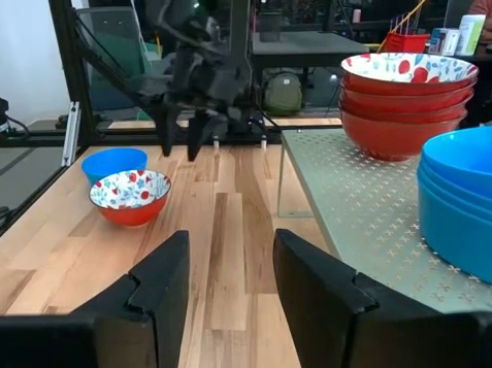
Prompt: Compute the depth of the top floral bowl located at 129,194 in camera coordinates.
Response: Approximately 54.8 centimeters.

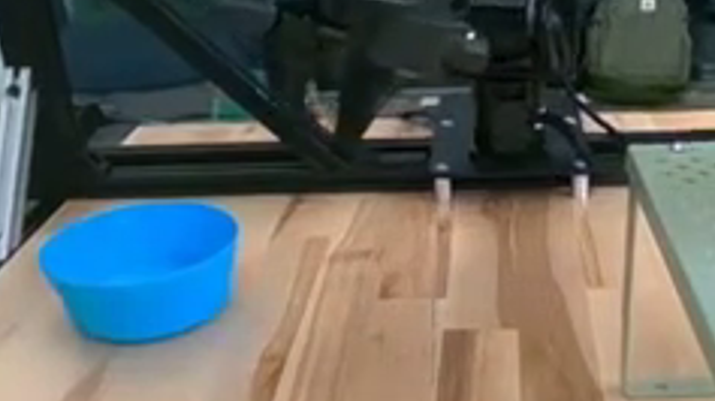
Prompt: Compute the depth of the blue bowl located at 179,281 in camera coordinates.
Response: Approximately 56.7 centimeters.

